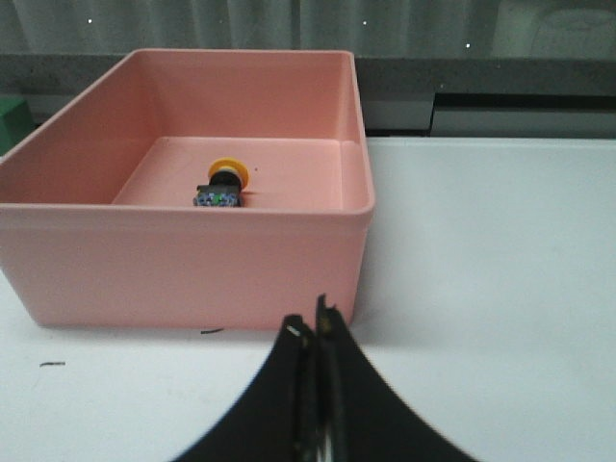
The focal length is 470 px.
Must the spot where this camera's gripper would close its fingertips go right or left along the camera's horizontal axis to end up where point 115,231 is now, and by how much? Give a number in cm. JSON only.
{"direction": "left", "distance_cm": 11.1}

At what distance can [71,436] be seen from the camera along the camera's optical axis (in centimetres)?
26.1

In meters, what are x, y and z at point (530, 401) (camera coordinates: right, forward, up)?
(0.132, 0.279, -0.106)

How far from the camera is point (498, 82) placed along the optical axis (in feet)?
1.75

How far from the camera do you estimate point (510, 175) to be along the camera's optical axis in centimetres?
50.3

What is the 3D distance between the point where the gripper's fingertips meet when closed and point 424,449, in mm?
55

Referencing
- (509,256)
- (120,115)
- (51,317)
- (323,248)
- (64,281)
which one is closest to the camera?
(323,248)

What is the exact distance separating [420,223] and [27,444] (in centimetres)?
33.0

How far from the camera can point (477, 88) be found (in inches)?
21.18

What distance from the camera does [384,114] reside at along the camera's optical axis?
580 mm

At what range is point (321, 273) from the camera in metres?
0.29

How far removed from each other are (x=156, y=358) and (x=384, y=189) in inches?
10.92

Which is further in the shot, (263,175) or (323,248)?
(263,175)

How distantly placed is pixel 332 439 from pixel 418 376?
0.795 ft

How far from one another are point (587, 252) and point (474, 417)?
20.4 cm

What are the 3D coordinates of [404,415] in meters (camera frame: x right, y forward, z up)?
(0.015, 0.072, -0.029)

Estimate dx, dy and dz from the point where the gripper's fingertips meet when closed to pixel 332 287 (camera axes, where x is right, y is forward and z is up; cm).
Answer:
(1.4, 17.7, -1.0)

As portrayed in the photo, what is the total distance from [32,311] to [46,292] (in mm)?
25

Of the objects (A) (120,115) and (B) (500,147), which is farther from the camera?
(B) (500,147)

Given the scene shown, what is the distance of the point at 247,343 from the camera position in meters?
0.31

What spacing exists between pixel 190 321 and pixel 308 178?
0.736 ft

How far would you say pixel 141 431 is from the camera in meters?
0.26

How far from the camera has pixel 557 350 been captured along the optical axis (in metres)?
0.31

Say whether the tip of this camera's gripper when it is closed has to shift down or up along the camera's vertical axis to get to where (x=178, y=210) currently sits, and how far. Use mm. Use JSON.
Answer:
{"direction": "up", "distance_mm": 37}

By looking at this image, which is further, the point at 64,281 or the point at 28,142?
the point at 28,142

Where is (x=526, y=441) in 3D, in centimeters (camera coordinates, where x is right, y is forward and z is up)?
(12.0, 25.9, -12.0)

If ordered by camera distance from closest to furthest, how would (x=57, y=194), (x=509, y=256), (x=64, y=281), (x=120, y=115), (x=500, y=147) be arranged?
(x=64, y=281) < (x=57, y=194) < (x=509, y=256) < (x=120, y=115) < (x=500, y=147)
